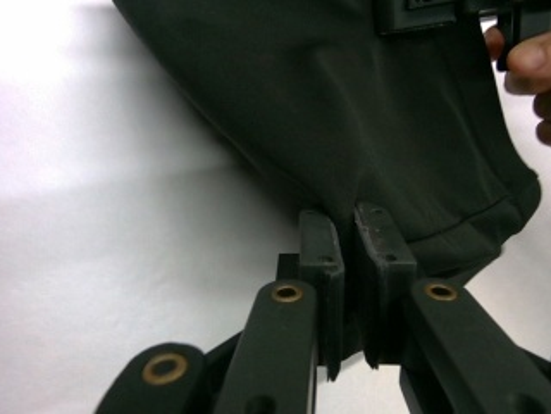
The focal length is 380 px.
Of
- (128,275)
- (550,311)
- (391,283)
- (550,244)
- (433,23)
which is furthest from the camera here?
(550,244)

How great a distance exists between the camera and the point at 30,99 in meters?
0.167

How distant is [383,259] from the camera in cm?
7.8

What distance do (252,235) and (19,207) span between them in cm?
9.3

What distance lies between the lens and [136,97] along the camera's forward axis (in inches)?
7.32

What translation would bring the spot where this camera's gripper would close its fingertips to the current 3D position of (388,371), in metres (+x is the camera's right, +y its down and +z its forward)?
(0.037, 0.076, 0.073)

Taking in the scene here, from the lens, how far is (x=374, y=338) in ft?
0.261

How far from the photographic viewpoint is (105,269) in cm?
15.4

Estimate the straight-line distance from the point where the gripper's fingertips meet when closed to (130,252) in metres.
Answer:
0.094

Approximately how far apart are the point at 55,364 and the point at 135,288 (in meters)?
0.035

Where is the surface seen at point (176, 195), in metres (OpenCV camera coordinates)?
(-0.045, -0.005, 0.176)

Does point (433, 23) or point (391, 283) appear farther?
point (433, 23)

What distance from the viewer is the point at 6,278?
0.464 feet

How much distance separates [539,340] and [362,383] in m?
0.146

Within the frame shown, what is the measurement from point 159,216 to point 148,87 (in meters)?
0.067

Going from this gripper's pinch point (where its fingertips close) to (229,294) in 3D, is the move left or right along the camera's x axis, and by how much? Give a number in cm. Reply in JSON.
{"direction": "left", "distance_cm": 4.0}

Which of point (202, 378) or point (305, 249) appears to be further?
point (305, 249)

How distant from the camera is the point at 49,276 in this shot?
147 millimetres

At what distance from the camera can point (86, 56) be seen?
0.602 feet

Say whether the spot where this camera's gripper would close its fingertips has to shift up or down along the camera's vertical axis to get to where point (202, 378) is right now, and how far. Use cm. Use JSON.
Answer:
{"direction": "down", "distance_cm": 1.8}

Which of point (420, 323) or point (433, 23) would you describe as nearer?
point (420, 323)

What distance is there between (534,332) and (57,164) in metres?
0.291

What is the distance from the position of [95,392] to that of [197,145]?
112mm

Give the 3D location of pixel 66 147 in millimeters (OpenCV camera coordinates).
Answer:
(-87, -25, 165)

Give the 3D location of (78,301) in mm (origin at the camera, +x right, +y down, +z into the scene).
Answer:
(-74, 35, 147)

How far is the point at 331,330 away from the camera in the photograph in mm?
81

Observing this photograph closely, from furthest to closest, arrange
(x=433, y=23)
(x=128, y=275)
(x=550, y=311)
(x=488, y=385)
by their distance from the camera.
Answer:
(x=550, y=311)
(x=433, y=23)
(x=128, y=275)
(x=488, y=385)
